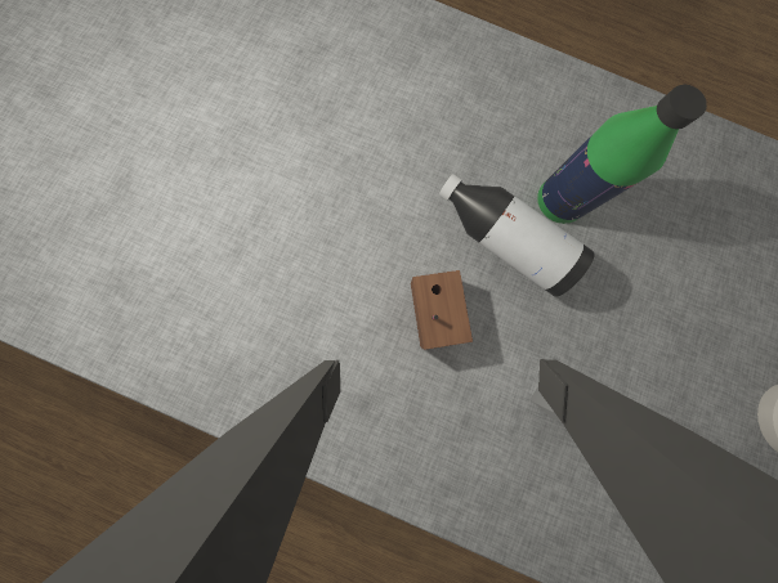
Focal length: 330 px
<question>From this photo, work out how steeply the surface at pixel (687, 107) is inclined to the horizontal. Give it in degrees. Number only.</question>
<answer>0</answer>
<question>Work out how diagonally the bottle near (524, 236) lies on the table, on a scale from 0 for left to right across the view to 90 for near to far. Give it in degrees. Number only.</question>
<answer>37</answer>
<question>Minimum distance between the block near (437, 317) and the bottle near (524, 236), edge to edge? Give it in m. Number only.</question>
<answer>0.048</answer>
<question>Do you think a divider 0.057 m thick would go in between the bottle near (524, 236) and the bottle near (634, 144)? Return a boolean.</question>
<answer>false</answer>
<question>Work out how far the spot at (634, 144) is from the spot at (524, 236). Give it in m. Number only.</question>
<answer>0.126</answer>
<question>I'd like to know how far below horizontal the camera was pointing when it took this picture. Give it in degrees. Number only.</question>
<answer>83</answer>
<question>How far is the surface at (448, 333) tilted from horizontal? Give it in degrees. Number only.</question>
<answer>0</answer>
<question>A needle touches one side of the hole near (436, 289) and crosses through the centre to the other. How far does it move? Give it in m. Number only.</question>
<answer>0.011</answer>
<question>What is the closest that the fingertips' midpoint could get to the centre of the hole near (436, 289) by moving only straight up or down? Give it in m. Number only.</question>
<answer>0.069</answer>
